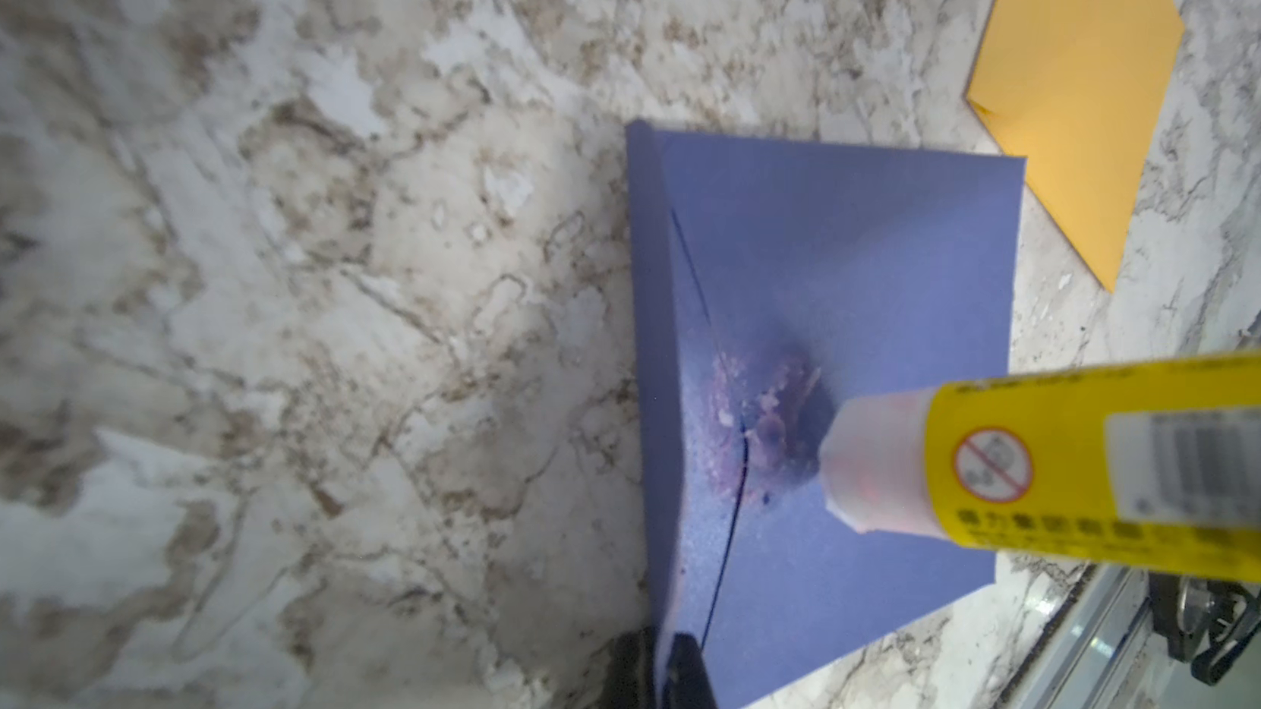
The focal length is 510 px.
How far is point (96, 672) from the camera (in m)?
0.059
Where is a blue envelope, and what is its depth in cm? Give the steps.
Position in the image: (855, 282)
Edge pixels: (786, 686), (826, 144)
Size in the image = sqrt((826 - 786)^2 + (686 - 144)^2) = 543 px
True size ≈ 10.6 cm
Depth = focal length * true size / size in the image = 510 * 10.6 / 543 = 10.0 cm
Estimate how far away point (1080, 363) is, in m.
0.179
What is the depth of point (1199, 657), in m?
0.244
